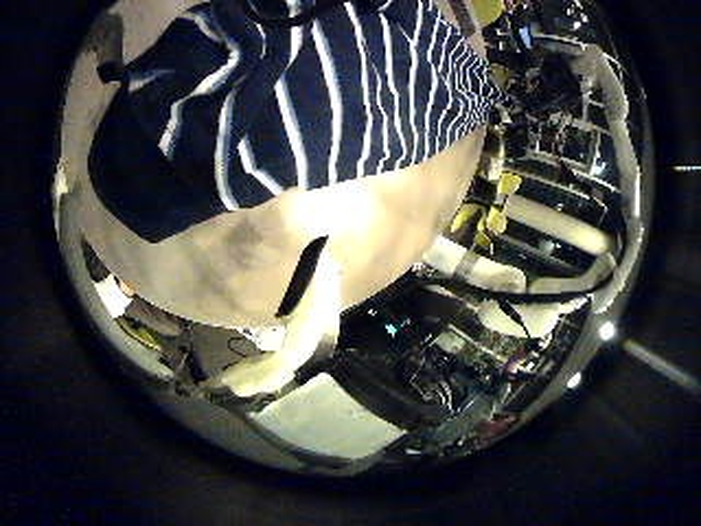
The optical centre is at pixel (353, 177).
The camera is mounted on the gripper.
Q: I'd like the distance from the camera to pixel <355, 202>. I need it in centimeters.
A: 18.8 cm
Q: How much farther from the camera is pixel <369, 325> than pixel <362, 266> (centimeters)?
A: 12.8 cm
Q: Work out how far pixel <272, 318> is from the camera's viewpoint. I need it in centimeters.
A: 16.0 cm
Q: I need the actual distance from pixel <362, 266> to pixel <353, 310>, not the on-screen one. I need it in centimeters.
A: 24.0 cm
